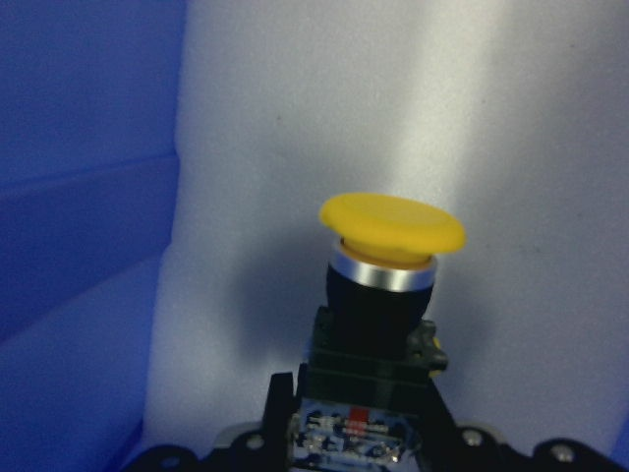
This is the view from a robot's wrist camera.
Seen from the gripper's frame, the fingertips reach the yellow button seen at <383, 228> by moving 1 centimetre right, 6 centimetres up and 2 centimetres back.
